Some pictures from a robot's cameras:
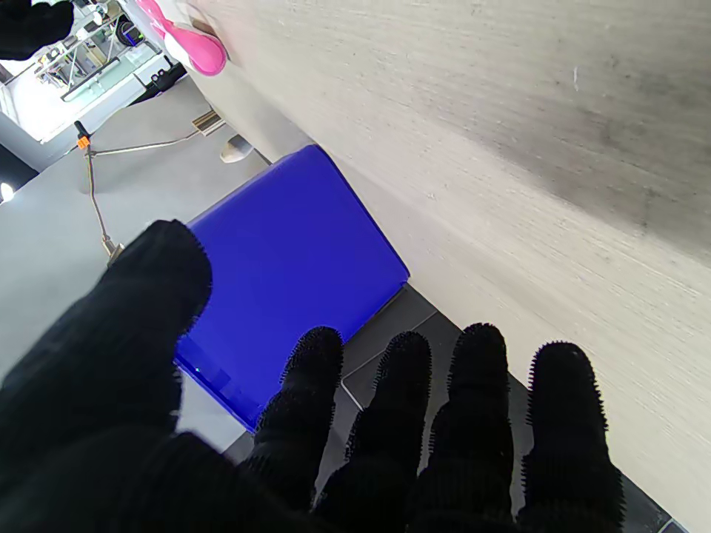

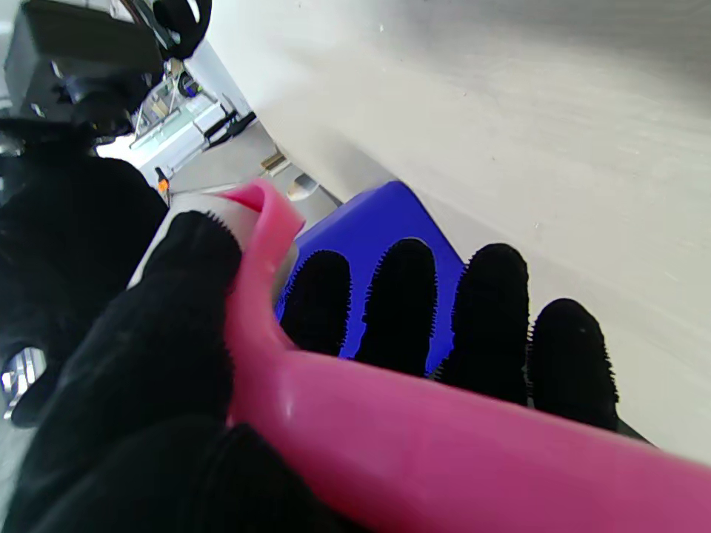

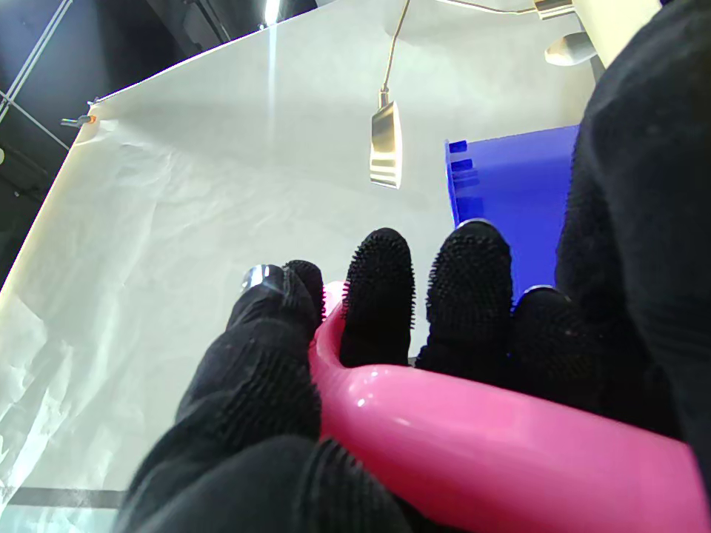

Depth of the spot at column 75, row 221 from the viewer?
The spot at column 75, row 221 sits about 86.9 cm away.
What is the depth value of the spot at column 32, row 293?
Estimated at 78.1 cm.
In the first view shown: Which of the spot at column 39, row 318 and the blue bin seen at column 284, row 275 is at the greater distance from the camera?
The farther one is the spot at column 39, row 318.
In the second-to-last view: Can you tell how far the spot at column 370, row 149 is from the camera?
It's about 44.2 cm away.
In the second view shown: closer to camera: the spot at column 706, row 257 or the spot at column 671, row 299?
The nearer one is the spot at column 706, row 257.
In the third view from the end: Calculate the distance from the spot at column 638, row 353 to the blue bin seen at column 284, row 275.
Close to 29.9 cm.
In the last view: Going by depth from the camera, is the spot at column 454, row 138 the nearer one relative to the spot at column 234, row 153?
Yes
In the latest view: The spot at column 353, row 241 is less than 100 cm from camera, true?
Yes
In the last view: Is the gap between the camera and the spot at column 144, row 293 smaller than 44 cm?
No
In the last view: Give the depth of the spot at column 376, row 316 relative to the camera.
It's roughly 12.0 cm from the lens.
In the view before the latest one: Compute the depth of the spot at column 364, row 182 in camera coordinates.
The camera is 55.3 cm from the spot at column 364, row 182.
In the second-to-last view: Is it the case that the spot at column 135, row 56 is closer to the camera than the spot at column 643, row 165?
Yes
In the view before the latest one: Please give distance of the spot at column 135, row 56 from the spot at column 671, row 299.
Roughly 27.4 cm.
